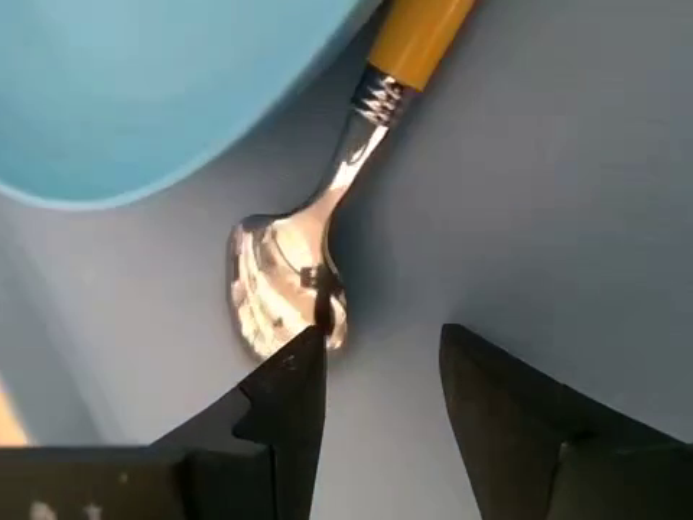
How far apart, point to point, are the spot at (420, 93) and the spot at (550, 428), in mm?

Close to 77 millimetres.

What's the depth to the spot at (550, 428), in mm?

Close to 61 millimetres.

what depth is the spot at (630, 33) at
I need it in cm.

It's 8.4 centimetres away.

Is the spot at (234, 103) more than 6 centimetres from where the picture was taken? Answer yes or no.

yes

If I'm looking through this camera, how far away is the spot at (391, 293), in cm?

Estimated at 12.2 centimetres.

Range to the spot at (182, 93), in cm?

Estimated at 13.8 centimetres.

